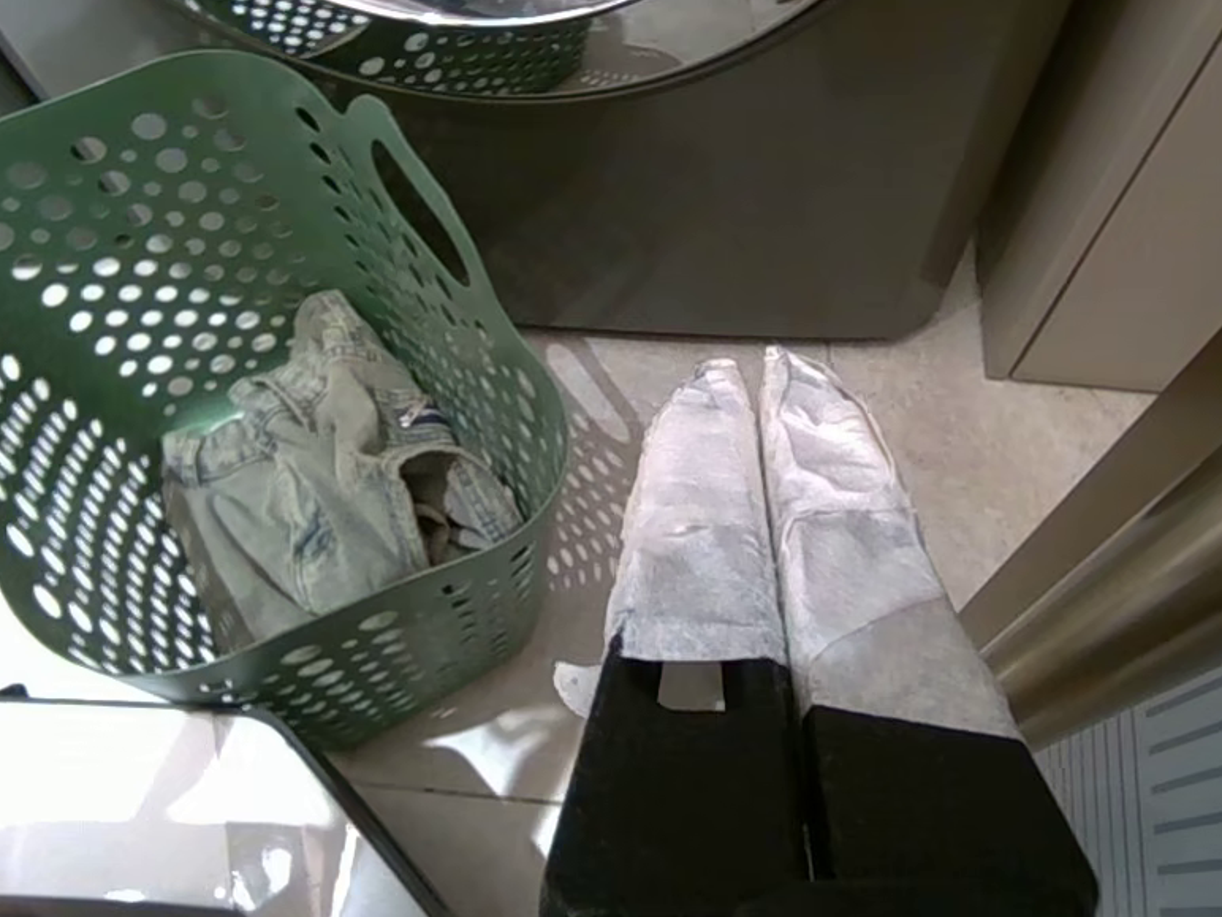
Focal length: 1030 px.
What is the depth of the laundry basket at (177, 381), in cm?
63.5
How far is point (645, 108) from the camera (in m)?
0.62
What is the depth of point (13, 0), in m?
0.61
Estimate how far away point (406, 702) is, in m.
0.69
